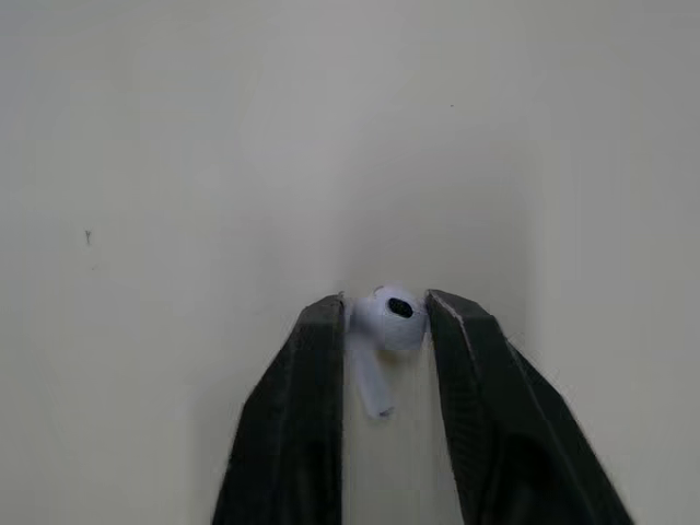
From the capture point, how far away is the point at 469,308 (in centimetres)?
8.3

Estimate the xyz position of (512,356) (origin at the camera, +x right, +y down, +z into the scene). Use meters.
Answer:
(0.027, 0.015, 0.071)

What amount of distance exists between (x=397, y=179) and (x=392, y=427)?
0.058 m

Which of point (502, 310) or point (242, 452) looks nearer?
point (242, 452)

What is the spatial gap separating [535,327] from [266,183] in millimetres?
74

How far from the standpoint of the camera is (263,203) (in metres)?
0.103

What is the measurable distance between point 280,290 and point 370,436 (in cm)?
4.0

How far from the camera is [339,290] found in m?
0.103

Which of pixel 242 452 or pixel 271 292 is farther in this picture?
pixel 271 292

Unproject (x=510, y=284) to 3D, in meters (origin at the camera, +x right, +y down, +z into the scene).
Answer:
(0.039, 0.005, 0.104)

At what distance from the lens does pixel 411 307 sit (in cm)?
9.8

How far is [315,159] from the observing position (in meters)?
0.104

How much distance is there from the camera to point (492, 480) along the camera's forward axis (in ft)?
0.209

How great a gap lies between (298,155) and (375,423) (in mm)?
66

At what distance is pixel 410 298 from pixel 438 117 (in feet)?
0.147

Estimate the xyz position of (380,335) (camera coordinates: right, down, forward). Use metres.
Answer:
(0.006, 0.016, 0.098)

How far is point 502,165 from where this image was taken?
10.5 cm

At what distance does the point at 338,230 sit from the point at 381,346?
2.9cm

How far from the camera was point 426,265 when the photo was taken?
10.4 centimetres

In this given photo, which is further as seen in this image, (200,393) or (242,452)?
(200,393)

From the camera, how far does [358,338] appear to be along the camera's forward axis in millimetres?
100
